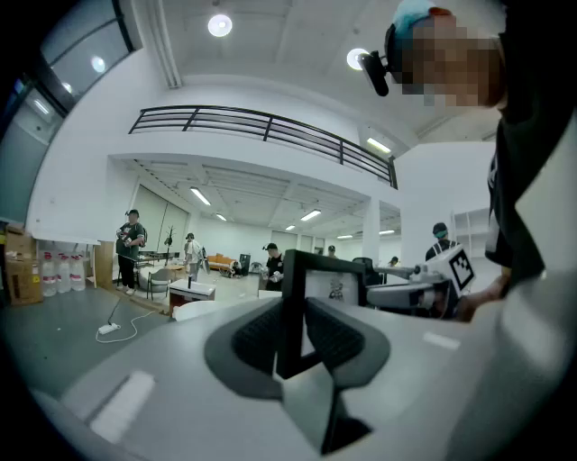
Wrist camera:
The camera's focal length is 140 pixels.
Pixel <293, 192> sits 329.9 centimetres from the camera.
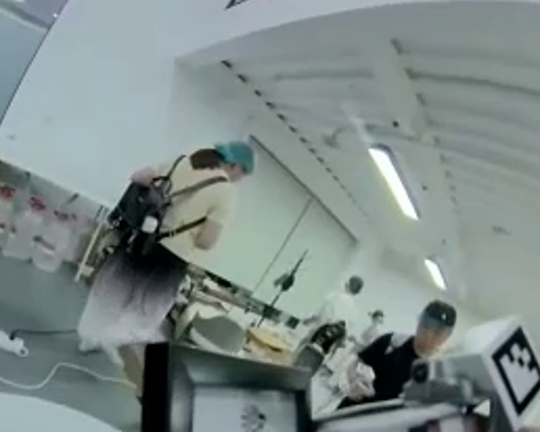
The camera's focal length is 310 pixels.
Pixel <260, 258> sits 505.3 centimetres from the camera.
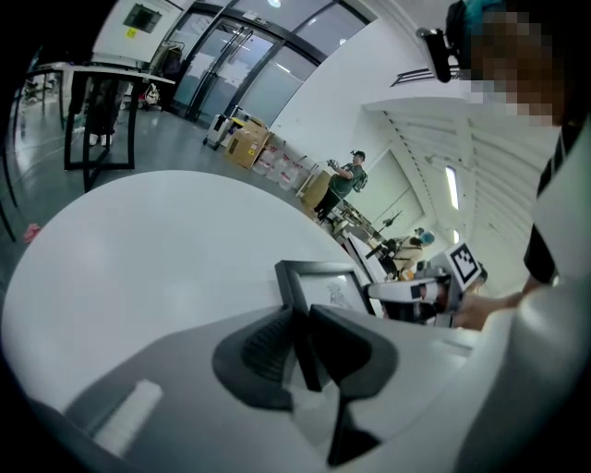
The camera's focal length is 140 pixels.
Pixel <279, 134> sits 242.0 centimetres from the camera.
